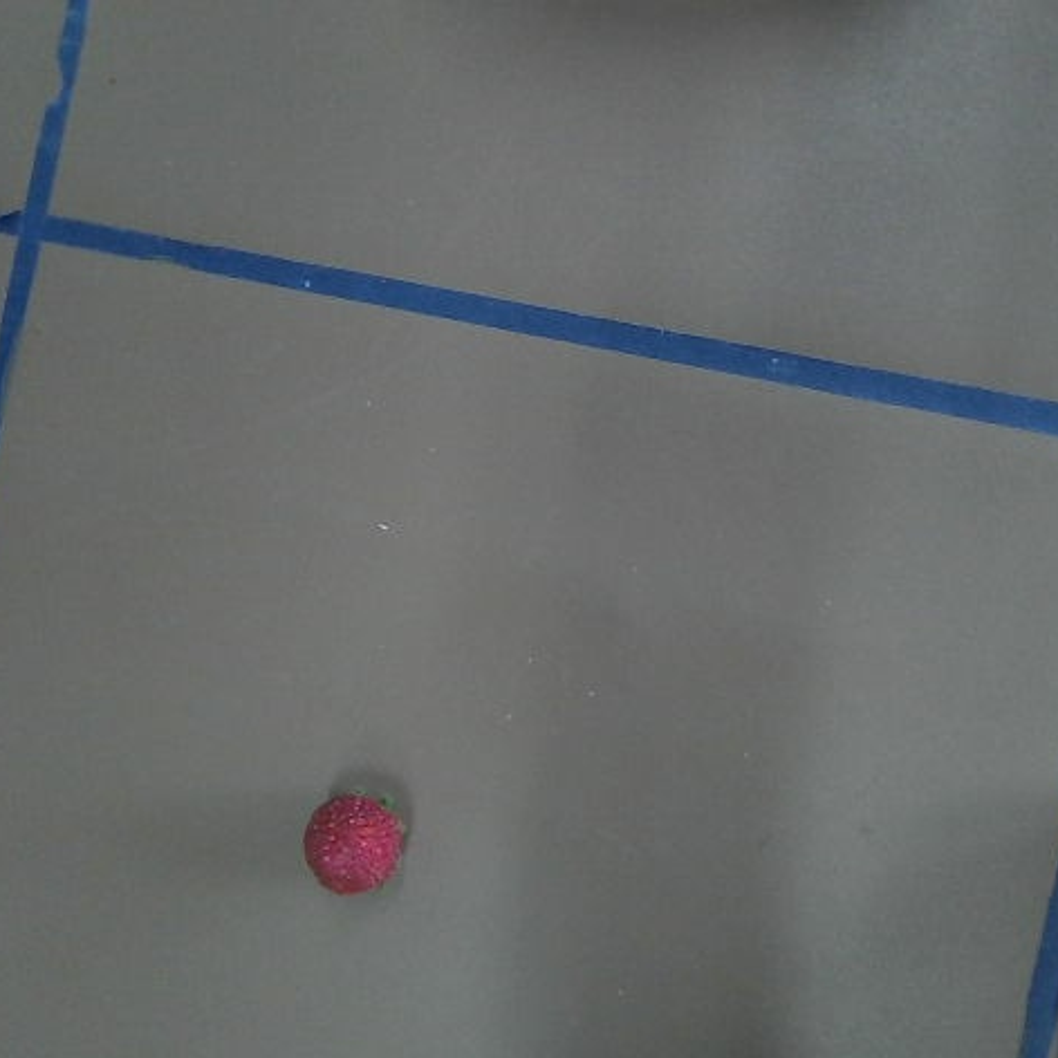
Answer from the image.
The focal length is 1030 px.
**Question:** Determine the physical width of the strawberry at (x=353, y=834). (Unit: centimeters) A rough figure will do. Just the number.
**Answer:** 3

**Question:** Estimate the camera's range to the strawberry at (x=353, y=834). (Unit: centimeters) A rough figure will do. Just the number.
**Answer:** 34

